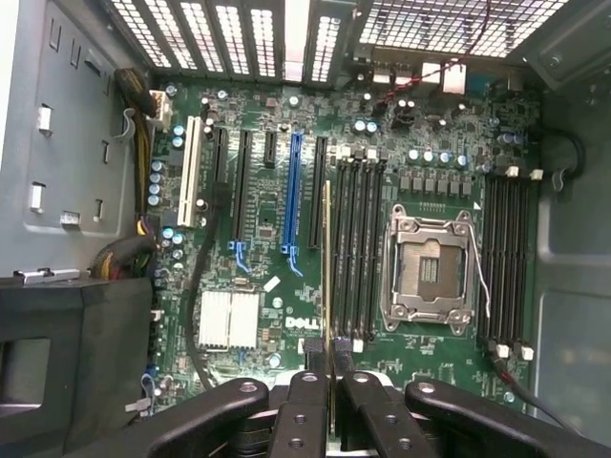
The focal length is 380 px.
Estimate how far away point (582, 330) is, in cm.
26.2
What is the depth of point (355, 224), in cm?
30.5
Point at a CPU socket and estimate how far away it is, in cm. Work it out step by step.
Location: (430, 260)
Opposite edges: (425, 322), (431, 220)
Apparent span = √((431 - 425)² + (322 - 220)²) = 102 px
Real span ≈ 8.3 cm
Distance = focal length × real span / apparent span = 380 × 8.3 / 102 = 30.9 cm
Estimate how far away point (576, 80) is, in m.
0.25
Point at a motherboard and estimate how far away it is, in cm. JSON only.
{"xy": [399, 180], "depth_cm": 31.0}
